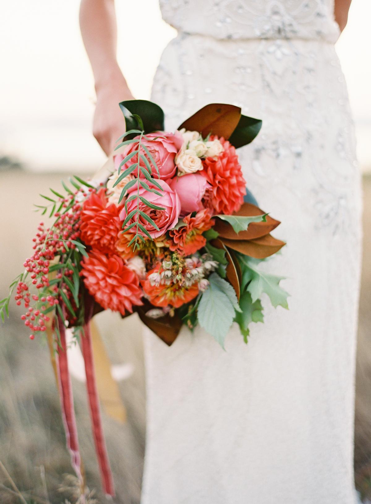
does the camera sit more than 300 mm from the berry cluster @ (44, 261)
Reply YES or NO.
YES

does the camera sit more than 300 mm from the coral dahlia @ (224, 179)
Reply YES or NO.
YES

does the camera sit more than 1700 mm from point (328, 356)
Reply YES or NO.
NO

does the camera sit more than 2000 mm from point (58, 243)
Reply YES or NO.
NO

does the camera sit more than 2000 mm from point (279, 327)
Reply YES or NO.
NO

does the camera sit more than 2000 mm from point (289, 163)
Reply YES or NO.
NO

